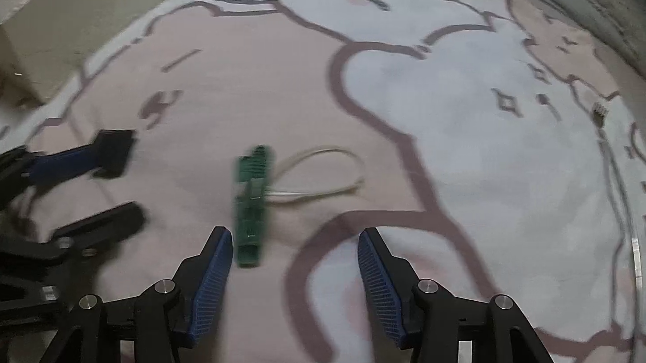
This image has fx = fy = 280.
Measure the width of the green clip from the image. Around 1.6 centimetres.
